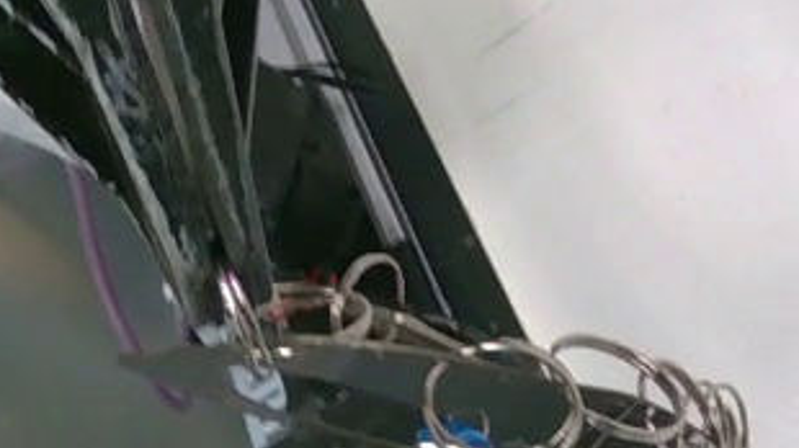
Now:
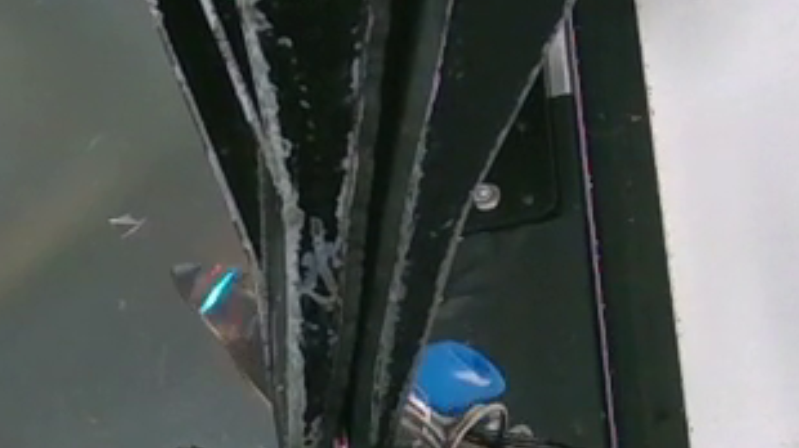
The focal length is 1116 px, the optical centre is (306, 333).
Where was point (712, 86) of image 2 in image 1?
[520, 188]
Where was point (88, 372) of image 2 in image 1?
out of view
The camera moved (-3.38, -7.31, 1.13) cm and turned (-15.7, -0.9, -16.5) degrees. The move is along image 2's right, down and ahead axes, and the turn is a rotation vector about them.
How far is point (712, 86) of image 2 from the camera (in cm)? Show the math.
In image 1: (520, 188)
Lens distortion: small
Without the rotation = (520, 188) rotated by (15.7, 0.9, 16.5) degrees = (634, -62)
Disparity in y = -62 - 86 = -148 px
Pixels from centre = -62 - 333 = -395 px
Depth = (focal length × move down - pixels from centre × move ahead) / disparity = (1116 × (-7.31) - (-395) × 1.13) / (-148) = (-8157.96 - (-446.35)) / (-148) = -7711.61 / (-148) = 52.1 cm
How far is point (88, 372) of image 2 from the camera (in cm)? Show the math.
In image 1: out of view, so can't triangulate
Depth by eye ≈ 66.9 cm
